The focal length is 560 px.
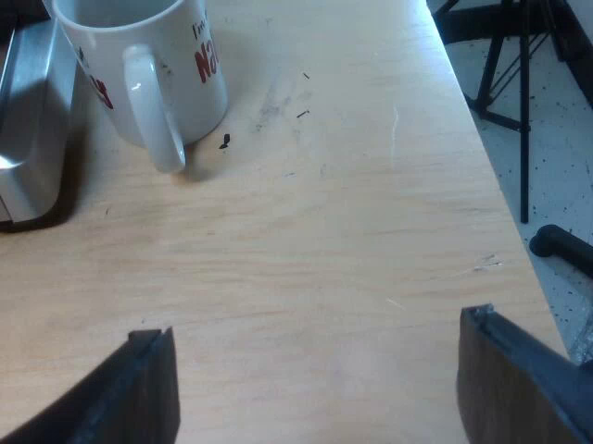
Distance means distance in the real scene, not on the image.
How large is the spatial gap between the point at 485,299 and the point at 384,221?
0.237ft

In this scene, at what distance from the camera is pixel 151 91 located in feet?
0.97

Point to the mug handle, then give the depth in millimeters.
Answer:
[153, 116], 300 millimeters

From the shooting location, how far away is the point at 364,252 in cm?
32.4

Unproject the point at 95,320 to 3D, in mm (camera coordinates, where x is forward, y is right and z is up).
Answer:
(312, -114, -48)

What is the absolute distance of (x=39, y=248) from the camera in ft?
1.12

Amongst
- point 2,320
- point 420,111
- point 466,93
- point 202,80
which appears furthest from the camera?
point 466,93

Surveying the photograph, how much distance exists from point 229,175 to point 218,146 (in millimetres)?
26

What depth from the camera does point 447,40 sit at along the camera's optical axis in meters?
1.55

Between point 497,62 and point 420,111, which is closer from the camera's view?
point 420,111

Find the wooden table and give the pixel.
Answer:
(324,240)

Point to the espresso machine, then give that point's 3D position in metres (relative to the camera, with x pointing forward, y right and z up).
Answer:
(28, 120), at (0.327, -0.158, 0.064)

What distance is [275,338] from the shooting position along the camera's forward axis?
0.980 ft

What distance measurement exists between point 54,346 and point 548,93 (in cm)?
141.8

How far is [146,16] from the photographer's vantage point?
0.37m

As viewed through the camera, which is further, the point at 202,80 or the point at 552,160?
the point at 552,160

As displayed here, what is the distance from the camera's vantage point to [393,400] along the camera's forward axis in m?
0.28

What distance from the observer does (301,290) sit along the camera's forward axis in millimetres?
313

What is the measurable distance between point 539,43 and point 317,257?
132.7 centimetres

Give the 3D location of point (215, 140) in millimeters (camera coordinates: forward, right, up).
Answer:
(378, -60, 62)
